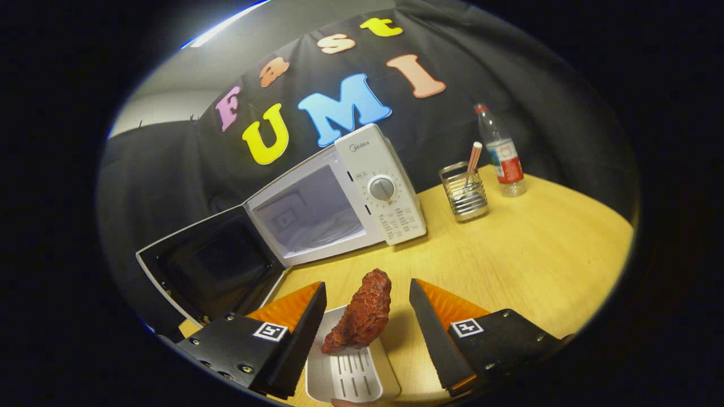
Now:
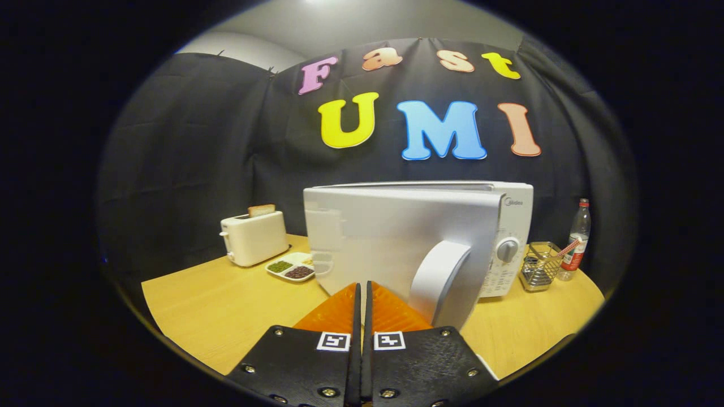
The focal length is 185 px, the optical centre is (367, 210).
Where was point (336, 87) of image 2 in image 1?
[248, 112]
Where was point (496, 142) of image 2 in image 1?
[397, 96]
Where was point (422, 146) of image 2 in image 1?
[331, 130]
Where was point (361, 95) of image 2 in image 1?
[268, 110]
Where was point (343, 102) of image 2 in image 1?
[257, 123]
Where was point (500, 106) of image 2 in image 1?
[389, 64]
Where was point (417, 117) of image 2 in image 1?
[317, 107]
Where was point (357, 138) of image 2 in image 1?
[279, 147]
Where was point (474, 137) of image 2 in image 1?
[373, 100]
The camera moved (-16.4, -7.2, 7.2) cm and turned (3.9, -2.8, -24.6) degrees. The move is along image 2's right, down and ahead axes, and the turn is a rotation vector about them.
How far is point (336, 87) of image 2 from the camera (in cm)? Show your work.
Same point in image 1: (248, 112)
Lens distortion: too large to triangulate
Depth ≈ 74.1 cm
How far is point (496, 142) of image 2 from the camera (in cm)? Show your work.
Same point in image 1: (397, 96)
Lens distortion: too large to triangulate
Depth ≈ 54.9 cm
